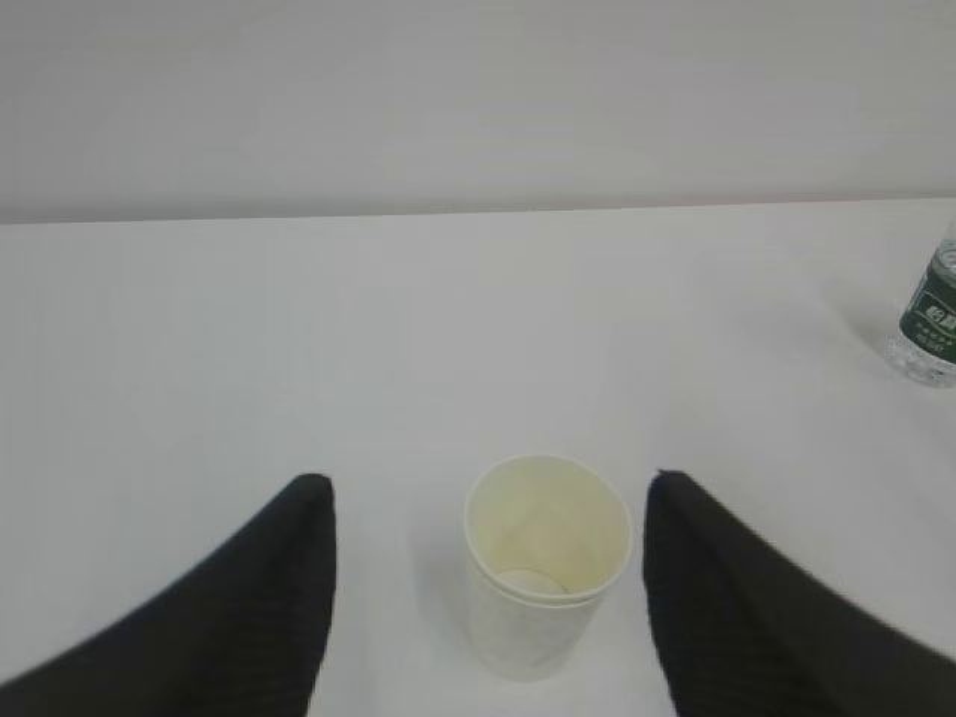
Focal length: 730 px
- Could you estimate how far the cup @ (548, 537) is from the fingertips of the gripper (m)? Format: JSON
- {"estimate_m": 0.25}
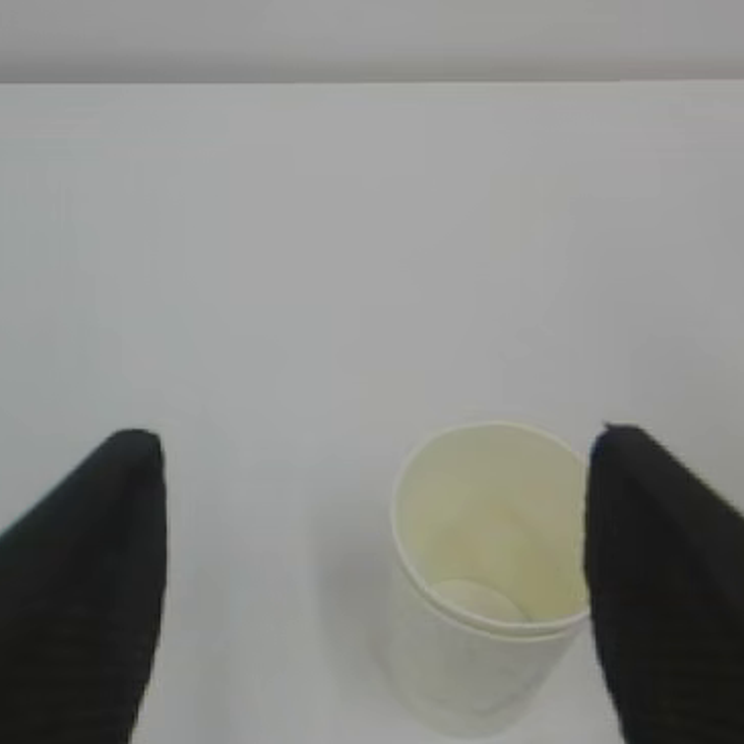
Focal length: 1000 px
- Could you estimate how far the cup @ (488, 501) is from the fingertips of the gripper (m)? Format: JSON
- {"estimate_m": 0.24}
